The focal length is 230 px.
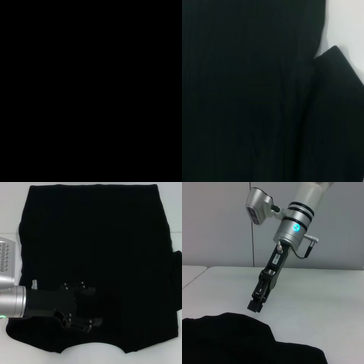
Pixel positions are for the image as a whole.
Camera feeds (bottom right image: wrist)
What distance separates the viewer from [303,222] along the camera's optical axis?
44.7 cm

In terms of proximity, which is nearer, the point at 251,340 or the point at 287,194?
the point at 251,340

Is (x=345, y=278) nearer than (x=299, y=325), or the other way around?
(x=299, y=325)

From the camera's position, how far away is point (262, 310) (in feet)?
1.74

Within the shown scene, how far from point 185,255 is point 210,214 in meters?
0.19

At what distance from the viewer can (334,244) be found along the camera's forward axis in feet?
2.61

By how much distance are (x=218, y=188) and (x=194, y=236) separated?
19.0cm

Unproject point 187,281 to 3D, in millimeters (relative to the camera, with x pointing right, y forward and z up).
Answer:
(-259, 697, -27)

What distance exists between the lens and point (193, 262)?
0.87m

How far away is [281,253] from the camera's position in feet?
1.46

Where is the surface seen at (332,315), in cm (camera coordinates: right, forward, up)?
(12.9, 50.8, -9.2)

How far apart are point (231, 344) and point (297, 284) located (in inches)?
12.89

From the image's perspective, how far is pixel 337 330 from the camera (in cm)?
45.7

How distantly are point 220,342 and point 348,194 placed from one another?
595 millimetres

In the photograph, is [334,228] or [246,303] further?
[334,228]

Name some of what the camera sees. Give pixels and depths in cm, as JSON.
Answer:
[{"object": "white wall", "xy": [203, 220], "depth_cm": 81.2}]

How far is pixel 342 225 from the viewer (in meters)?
0.77

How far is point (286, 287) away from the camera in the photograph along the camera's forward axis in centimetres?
65.3
